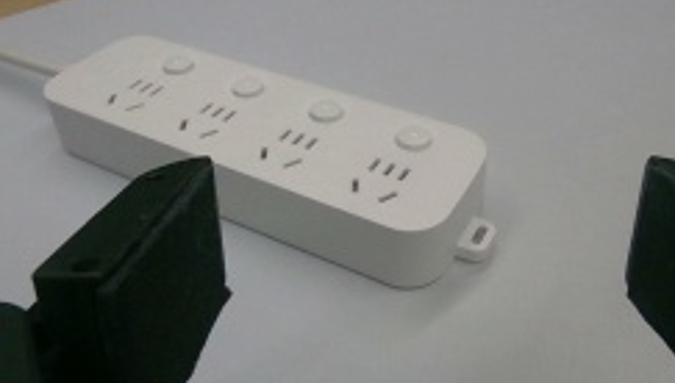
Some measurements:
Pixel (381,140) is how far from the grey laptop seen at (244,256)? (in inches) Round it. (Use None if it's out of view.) None
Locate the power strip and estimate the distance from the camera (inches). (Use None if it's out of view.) (270,151), 10 inches
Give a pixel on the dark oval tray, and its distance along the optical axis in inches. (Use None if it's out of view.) None
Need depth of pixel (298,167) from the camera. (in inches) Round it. 9
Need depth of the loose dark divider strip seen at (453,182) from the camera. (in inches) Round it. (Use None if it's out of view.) None
